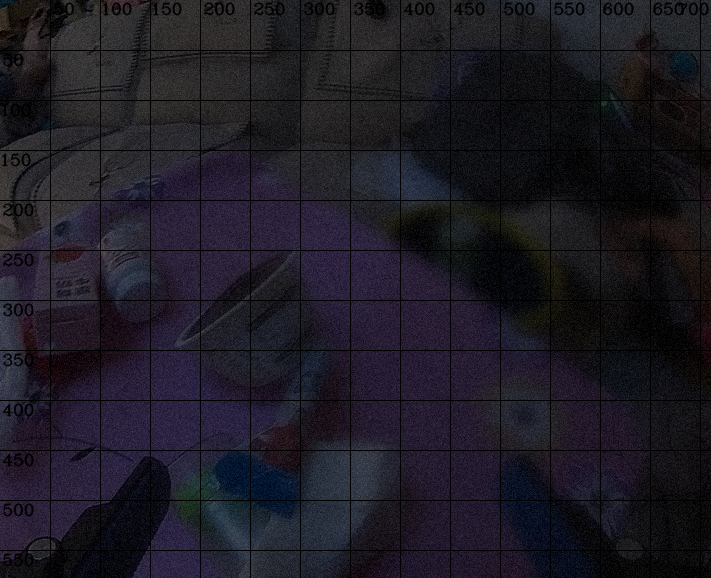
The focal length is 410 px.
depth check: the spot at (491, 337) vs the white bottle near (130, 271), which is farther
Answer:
The spot at (491, 337).
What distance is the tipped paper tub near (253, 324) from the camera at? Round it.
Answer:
22 centimeters.
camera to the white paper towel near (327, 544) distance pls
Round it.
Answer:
15 centimeters.
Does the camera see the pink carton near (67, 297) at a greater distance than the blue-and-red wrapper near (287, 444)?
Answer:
Yep.
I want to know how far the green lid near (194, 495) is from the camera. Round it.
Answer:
17 centimeters.
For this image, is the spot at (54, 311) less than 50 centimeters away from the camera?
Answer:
Yep.
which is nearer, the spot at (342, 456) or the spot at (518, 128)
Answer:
The spot at (342, 456).
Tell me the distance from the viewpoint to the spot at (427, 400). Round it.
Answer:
27 centimeters.
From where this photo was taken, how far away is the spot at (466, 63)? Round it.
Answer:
98 centimeters.
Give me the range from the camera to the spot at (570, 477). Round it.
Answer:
24 centimeters.
